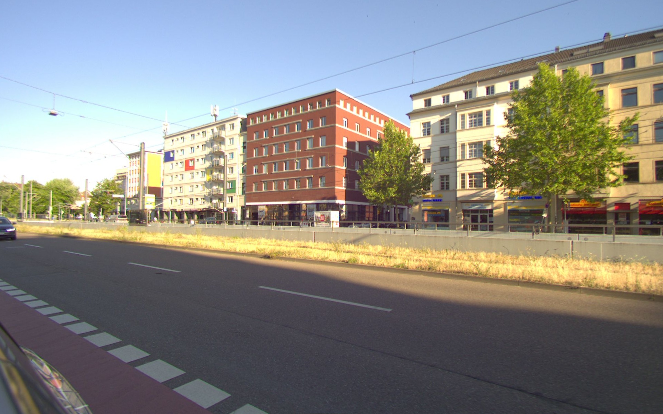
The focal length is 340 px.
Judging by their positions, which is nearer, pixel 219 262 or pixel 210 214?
pixel 219 262

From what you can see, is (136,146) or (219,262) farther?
(136,146)

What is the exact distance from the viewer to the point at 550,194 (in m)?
29.7

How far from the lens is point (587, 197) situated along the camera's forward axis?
27351 millimetres

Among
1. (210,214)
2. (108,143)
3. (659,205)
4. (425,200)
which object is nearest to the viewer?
(108,143)

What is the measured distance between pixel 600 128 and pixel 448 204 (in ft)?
52.8

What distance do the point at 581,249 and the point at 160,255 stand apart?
1398 cm

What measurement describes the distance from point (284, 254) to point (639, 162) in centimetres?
3595

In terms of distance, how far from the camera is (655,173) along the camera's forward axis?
3035cm

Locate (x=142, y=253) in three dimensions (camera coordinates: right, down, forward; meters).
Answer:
(-7.16, 1.80, 13.39)

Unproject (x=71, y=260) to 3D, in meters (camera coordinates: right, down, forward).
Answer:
(-8.49, 1.76, 11.49)

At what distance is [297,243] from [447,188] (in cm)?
3500

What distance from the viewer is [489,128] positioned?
3818 centimetres

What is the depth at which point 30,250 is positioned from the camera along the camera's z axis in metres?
14.8

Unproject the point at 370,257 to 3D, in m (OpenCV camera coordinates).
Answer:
(1.37, 1.57, 10.74)

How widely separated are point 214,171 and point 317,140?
2780 cm

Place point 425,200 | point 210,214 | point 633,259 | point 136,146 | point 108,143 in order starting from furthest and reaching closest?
point 210,214 → point 425,200 → point 136,146 → point 108,143 → point 633,259

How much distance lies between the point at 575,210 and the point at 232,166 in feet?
179

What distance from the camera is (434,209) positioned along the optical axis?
139 ft

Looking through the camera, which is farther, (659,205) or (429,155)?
(429,155)

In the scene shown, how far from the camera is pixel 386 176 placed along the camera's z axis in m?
39.3

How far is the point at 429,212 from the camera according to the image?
161 feet

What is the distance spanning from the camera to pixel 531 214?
40.1 m
